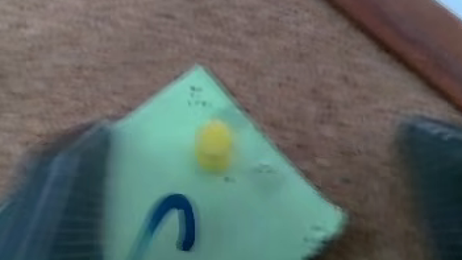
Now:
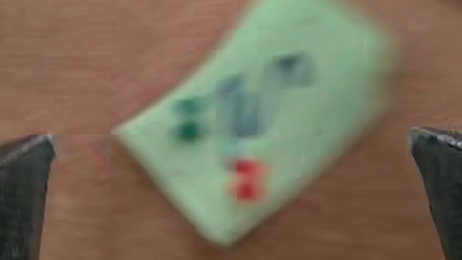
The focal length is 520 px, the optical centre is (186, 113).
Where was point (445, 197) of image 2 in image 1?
on the gripper
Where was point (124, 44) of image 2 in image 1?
out of view
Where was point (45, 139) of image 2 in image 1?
on the gripper
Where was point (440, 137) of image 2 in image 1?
on the gripper
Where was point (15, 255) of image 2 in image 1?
on the gripper
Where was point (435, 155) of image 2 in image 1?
on the gripper
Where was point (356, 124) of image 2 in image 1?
out of view
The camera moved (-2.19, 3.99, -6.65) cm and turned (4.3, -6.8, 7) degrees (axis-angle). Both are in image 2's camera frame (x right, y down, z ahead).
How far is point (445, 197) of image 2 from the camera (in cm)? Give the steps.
In image 1: it moves with the camera, so can't triangulate
Depth ≈ 9.1 cm
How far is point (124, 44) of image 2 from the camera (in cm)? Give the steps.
In image 1: out of view, so can't triangulate
Depth ≈ 18.5 cm
